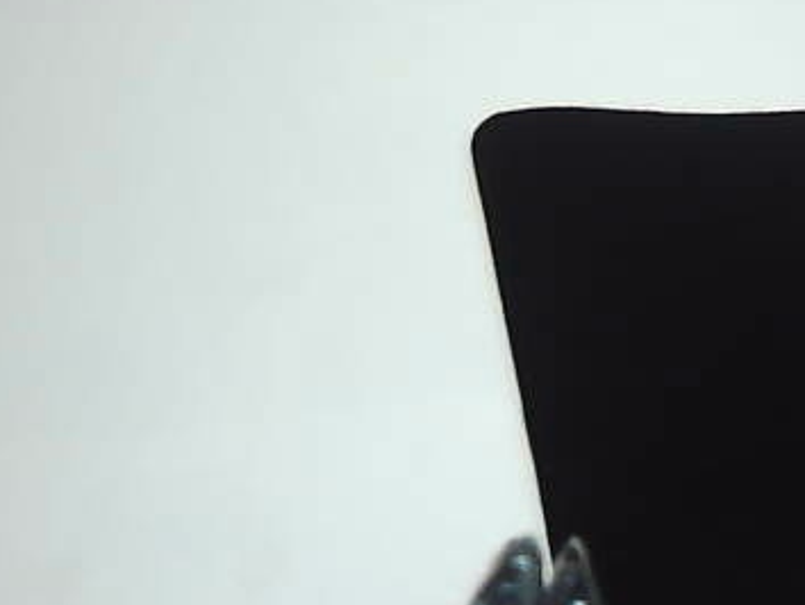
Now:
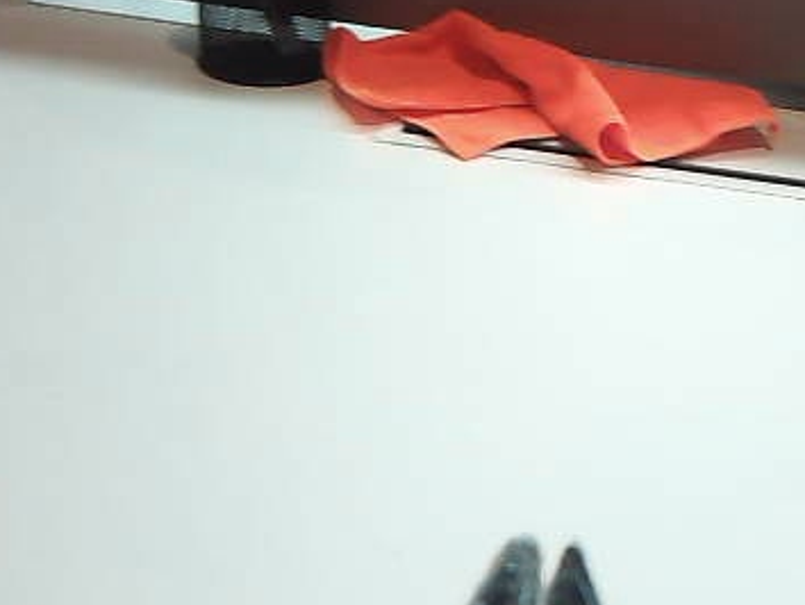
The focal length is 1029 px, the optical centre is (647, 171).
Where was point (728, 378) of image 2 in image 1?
[302, 124]
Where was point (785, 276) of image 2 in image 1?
[376, 0]
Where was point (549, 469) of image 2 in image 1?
[73, 263]
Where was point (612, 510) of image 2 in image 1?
[154, 294]
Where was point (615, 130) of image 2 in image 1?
out of view
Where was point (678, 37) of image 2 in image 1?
out of view
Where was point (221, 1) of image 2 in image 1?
out of view
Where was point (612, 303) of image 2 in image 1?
[161, 59]
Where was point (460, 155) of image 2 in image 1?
out of view
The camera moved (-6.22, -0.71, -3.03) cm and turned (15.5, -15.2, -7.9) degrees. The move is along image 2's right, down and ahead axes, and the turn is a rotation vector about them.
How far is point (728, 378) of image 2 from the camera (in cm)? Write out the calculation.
Same point in image 1: (302, 124)
Lens distortion: small
Corrected for the turn = (302, 124) rotated by (-15.5, 15.2, 7.9) degrees = (574, 375)
Parallax in x = 574 − 728 = -154 px
Pixels from centre = 574 − 647 = -73 px
Depth = (focal length × move right − pixels from centre × move ahead) / parallax = (1029 × (-6.22) − (-73) × (-3.03)) / (-154) = (-6400.38 − 221.19) / (-154) = -6621.57 / (-154) = 43.0 cm
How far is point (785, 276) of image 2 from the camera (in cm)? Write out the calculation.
Same point in image 1: (376, 0)
Lens distortion: small
Corrected for the turn = (376, 0) rotated by (-15.5, 15.2, 7.9) degrees = (663, 266)
Parallax in x = 663 − 785 = -122 px
Pixels from centre = 663 − 647 = 16 px
Depth = (focal length × move right − pixels from centre × move ahead) / parallax = (1029 × (-6.22) − 16 × (-3.03)) / (-122) = (-6400.38 − (-48.48)) / (-122) = -6351.9 / (-122) = 52.1 cm
